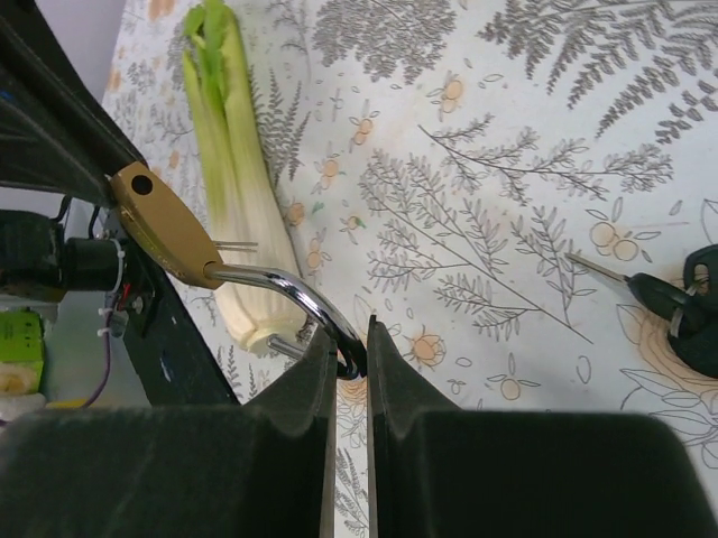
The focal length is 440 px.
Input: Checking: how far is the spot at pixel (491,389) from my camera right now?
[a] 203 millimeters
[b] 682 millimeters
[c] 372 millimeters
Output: a
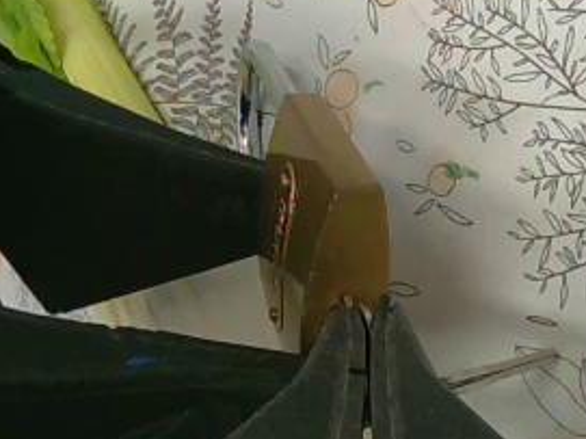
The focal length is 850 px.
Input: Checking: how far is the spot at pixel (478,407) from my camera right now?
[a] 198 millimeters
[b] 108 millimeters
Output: a
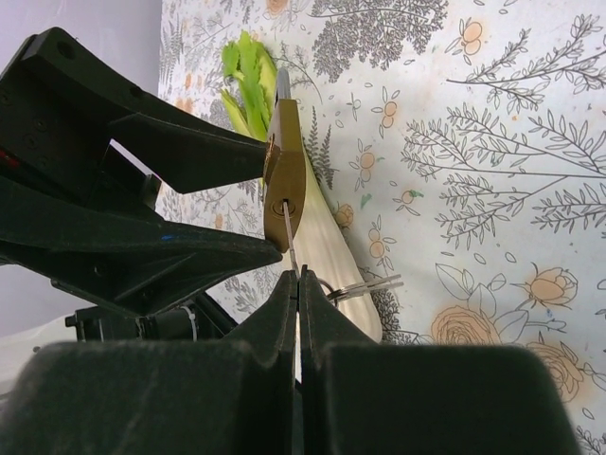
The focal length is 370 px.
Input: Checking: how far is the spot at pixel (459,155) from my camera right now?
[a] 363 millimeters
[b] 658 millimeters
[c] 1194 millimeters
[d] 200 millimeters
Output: d
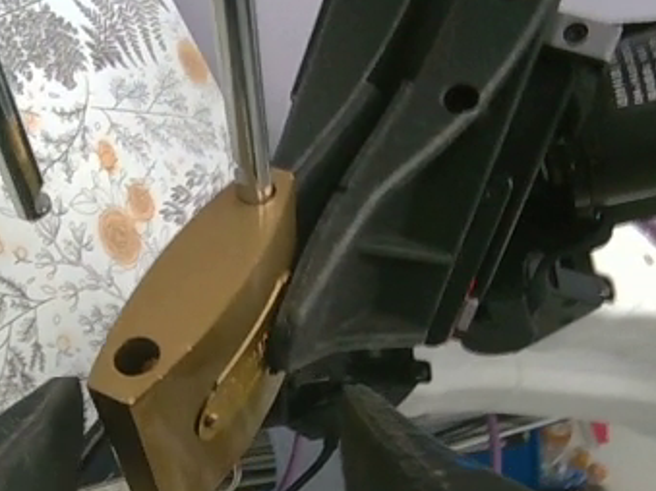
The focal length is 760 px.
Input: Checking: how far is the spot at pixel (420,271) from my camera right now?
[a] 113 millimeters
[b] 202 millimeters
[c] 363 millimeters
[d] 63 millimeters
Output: b
